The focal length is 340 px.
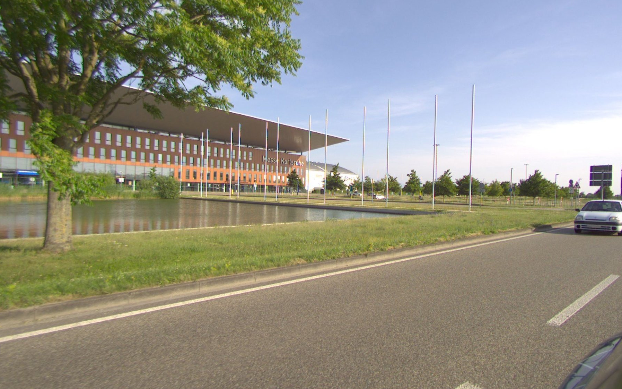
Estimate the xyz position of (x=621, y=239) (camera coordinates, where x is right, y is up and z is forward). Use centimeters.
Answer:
(1074, -150, 1182)

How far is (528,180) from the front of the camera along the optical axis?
260ft

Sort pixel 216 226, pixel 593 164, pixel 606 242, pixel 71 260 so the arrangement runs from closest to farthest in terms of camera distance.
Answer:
pixel 71 260 → pixel 606 242 → pixel 216 226 → pixel 593 164

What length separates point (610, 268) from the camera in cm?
712

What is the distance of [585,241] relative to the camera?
1104 centimetres

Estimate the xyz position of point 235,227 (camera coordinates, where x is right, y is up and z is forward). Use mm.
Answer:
(-3237, -1354, 14763)

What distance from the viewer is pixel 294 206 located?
4545 centimetres

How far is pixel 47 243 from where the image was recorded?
8.71m

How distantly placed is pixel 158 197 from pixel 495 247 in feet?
197

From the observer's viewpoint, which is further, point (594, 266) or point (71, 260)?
point (71, 260)

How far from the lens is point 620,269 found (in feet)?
23.0

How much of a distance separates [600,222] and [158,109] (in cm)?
1784

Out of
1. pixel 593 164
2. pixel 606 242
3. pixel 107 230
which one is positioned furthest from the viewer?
pixel 593 164

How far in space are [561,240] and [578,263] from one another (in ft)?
14.9

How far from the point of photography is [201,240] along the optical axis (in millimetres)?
10673

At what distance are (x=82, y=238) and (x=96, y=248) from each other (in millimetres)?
1965

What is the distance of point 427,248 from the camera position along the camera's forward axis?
955 cm

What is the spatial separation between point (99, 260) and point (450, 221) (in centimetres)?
1841

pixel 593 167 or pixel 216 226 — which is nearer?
pixel 216 226

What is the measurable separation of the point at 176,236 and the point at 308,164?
3685 centimetres

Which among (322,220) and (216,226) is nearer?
(216,226)

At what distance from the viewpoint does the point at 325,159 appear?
4469 cm

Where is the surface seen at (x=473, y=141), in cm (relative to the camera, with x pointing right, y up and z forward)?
(1573, 490, 3316)
